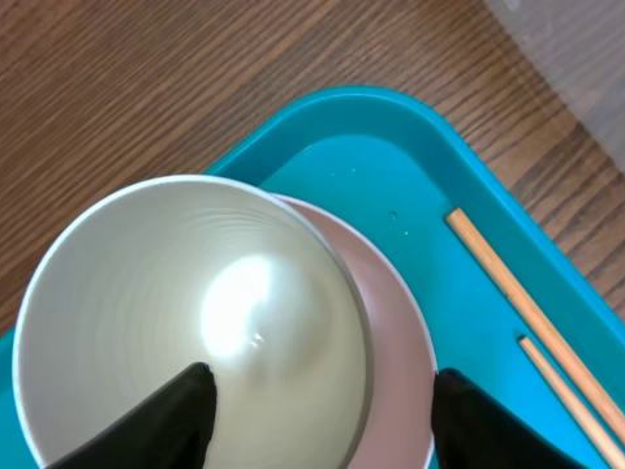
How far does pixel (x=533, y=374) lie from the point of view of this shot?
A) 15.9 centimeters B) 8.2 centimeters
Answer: A
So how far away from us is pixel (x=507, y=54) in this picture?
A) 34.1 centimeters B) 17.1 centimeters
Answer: B
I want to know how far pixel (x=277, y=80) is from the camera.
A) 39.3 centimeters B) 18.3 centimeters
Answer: B
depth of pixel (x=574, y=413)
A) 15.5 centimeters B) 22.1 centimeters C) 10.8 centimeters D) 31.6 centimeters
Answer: A
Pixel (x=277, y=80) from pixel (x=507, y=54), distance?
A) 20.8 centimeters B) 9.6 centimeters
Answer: B
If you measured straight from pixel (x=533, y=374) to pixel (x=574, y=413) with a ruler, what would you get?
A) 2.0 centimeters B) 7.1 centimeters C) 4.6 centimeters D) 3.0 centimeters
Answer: A
